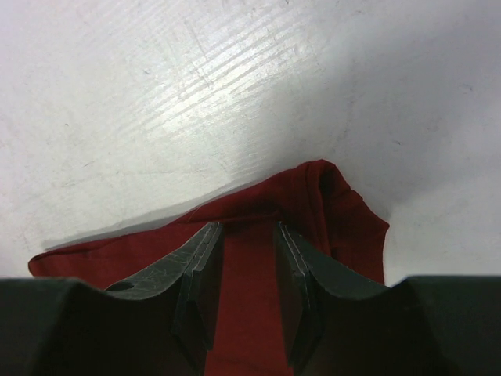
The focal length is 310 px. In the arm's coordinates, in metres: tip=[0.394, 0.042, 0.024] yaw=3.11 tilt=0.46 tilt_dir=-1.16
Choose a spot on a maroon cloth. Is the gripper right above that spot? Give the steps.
Maroon cloth: pixel (310, 196)
Going straight down, the gripper lands at: (245, 218)
Offset right in the picture ~ 0.029 m
Offset up in the picture ~ 0.018 m
Picture right, in the arm's axes = (cos(yaw), sin(yaw)) = (cos(3.11), sin(3.11)) = (-1.000, 0.032)
Picture up, in the arm's axes = (-sin(yaw), cos(yaw)) = (-0.032, -1.000)
Move = offset right * picture right + offset up * picture up = 0.029 * (-1.000, 0.032) + 0.018 * (-0.032, -1.000) = (-0.030, -0.017) m
New position = tip + move = (0.394, 0.042) + (-0.030, -0.017) = (0.364, 0.025) m
Length of the move = sqrt((-0.030)**2 + (-0.017)**2) = 0.034 m
Lined up (within 0.02 m)? 0.034 >= 0.02, so no
